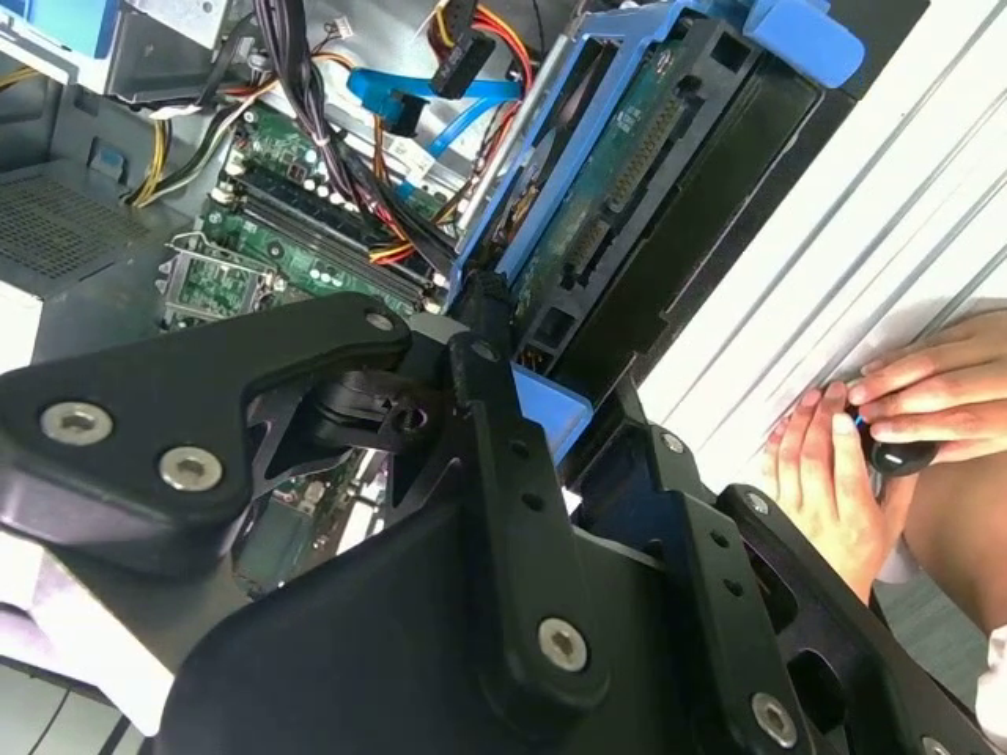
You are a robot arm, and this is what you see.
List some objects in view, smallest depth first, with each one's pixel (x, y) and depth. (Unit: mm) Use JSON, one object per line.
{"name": "black cable bundle", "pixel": [284, 22], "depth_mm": 265}
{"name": "green motherboard", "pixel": [274, 232], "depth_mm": 407}

